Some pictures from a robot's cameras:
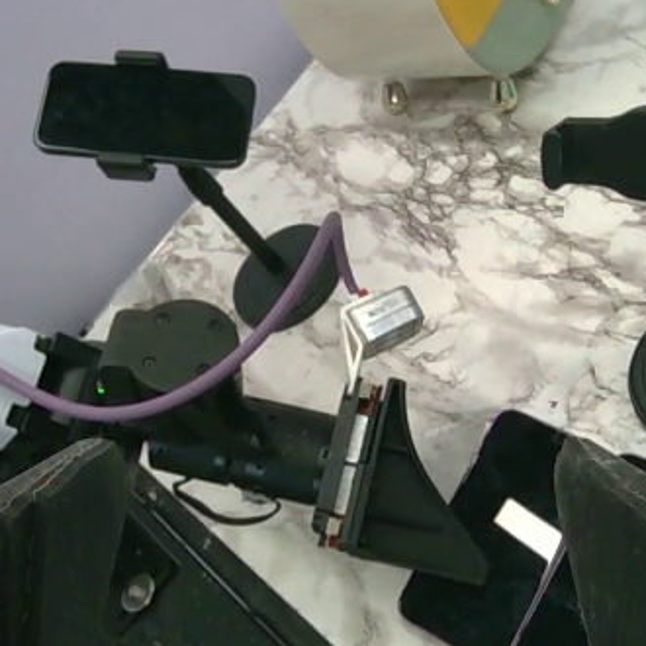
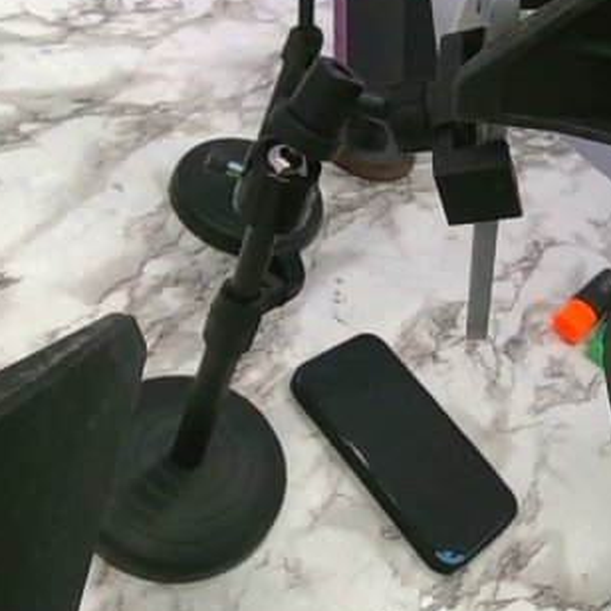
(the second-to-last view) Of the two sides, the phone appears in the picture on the left.
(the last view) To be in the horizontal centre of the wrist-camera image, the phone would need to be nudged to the left.
